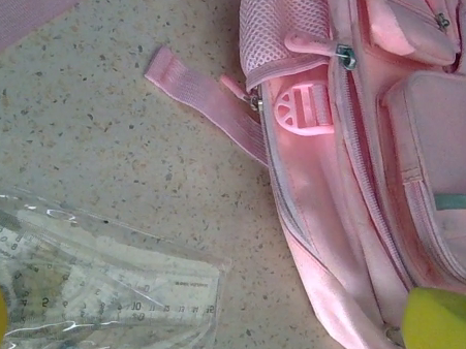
Question: Suppose a hand presses on the camera-view right side of the pink buckle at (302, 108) and shoves it sideways; will the pink buckle go toward the gripper or away from the gripper?
Answer: toward the gripper

Question: If this photo were printed on thin paper and viewed from the front, which side would the backpack at (381, 105) be on, right or left?
Answer: right

Question: If the robot shifts sideways to the camera's right, does it go away from or toward the backpack at (381, 105)?
Answer: toward

